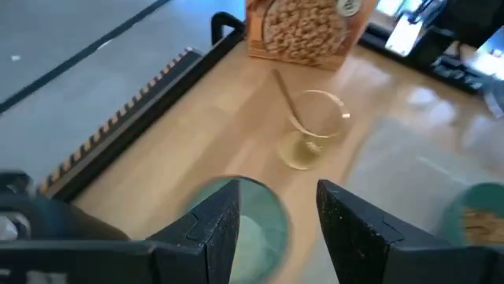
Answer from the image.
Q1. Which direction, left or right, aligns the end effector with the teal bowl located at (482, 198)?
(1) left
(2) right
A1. 2

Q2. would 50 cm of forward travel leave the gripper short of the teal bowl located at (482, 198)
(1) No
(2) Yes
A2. 1

